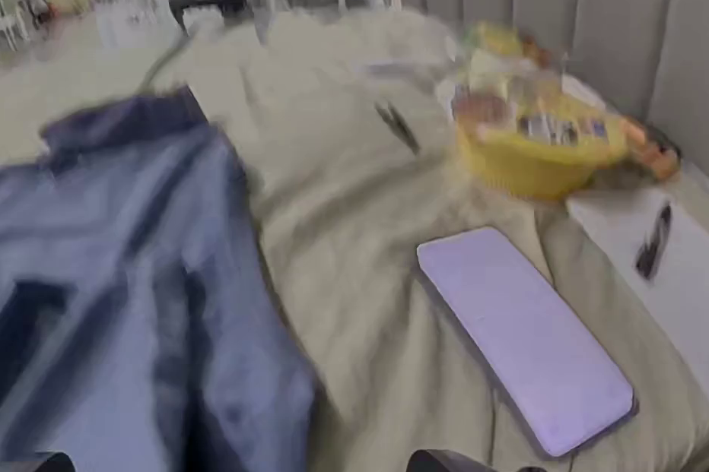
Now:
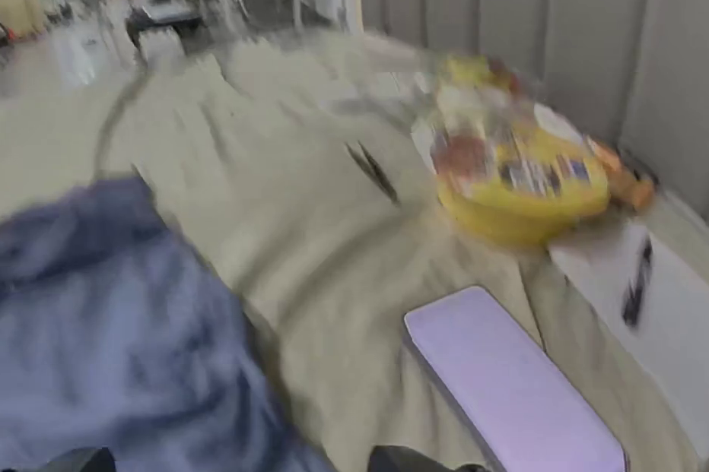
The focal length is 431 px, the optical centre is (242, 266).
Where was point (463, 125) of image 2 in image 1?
[487, 84]
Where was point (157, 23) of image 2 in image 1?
[201, 0]
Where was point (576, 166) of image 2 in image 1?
[596, 125]
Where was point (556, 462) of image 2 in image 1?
[562, 391]
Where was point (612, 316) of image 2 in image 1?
[626, 267]
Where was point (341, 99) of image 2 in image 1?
[373, 64]
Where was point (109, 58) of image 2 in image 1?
[152, 34]
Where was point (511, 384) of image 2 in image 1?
[518, 314]
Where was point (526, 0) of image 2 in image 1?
out of view
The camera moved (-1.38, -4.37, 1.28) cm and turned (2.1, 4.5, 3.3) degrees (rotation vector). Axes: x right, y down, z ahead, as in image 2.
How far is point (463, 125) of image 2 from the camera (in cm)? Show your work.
In image 1: (487, 84)
Lens distortion: too large to triangulate
Estimated depth ~ 37.5 cm
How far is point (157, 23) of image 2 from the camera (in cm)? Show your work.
In image 1: (201, 0)
Lens distortion: too large to triangulate
Estimated depth ~ 336.6 cm
